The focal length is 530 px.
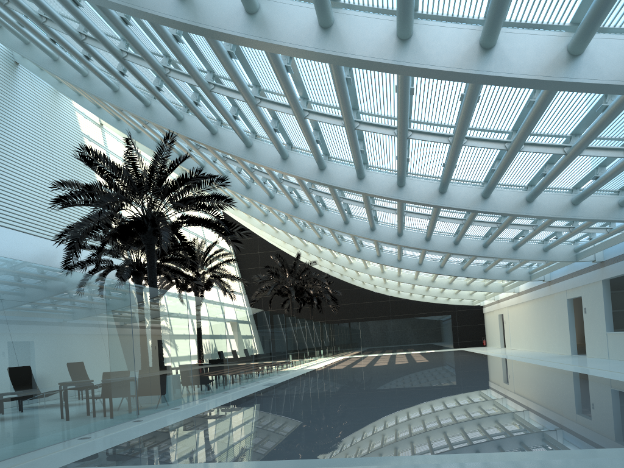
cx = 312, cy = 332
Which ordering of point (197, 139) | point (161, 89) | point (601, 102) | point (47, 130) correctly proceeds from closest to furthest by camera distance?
point (601, 102), point (161, 89), point (197, 139), point (47, 130)

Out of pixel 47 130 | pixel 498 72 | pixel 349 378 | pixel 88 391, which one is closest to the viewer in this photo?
pixel 498 72

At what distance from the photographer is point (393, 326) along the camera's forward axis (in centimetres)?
4160

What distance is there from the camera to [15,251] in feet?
57.1

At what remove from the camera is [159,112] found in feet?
43.6

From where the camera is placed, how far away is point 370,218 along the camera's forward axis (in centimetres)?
1658

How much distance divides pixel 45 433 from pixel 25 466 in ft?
4.12

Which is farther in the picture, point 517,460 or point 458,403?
point 458,403

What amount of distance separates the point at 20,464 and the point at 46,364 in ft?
5.58

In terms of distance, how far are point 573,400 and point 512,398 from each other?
107 centimetres

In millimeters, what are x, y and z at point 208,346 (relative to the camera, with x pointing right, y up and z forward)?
(-2799, -368, 14398)

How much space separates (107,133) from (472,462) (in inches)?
1089

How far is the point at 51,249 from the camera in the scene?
19.4 meters

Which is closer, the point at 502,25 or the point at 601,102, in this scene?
the point at 502,25

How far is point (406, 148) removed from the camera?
988cm

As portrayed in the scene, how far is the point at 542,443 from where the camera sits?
5.75 meters

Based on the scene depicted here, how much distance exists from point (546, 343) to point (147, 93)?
20.0 meters

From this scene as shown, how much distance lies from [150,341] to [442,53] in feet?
25.3

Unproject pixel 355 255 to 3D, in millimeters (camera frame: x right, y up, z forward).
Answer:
(2021, 3583, 24643)

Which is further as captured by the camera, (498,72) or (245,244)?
(245,244)

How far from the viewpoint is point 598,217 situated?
1163cm

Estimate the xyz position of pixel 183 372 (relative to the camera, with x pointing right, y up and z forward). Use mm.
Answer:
(-3045, -930, 12612)

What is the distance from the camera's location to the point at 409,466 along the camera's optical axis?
4964mm
